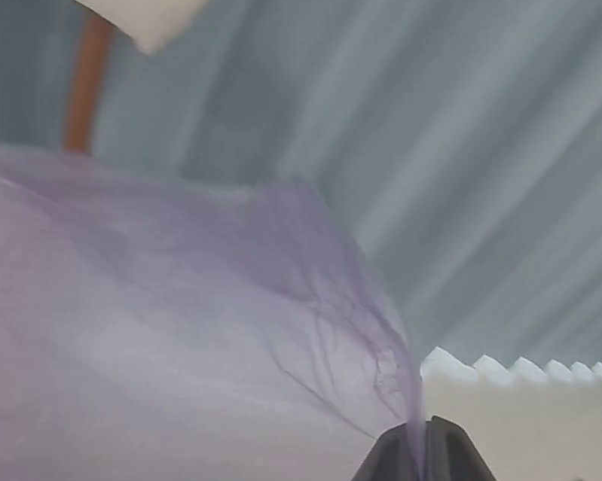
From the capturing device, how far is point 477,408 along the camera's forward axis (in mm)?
935

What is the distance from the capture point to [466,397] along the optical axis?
953mm

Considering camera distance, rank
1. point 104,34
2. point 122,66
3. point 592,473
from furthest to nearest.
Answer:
point 592,473, point 122,66, point 104,34

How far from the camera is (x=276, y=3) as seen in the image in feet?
1.272

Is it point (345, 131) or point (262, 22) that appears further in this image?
point (345, 131)

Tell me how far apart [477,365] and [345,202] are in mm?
800

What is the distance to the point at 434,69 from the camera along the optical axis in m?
0.433

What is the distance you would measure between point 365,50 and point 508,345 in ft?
3.130

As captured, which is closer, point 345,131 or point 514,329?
point 345,131

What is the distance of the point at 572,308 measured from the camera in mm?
910

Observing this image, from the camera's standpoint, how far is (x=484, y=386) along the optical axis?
1.011 m

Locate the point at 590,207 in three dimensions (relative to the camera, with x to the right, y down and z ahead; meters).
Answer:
(0.589, -0.067, 0.654)

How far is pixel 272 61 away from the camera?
0.426 metres

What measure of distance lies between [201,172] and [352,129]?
0.213 m

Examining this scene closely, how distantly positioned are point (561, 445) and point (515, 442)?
21.2 cm

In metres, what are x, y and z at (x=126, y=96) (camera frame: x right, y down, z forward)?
(-0.200, -0.154, 0.419)

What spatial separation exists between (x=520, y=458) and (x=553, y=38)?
3.287 feet

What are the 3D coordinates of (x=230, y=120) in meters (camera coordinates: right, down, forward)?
(-0.091, -0.145, 0.480)

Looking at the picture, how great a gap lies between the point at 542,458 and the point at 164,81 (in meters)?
1.211

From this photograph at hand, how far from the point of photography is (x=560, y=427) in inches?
38.33

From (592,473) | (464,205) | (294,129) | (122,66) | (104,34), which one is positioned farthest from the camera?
(592,473)

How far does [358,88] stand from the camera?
1.587 ft

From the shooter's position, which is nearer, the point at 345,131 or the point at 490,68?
the point at 490,68
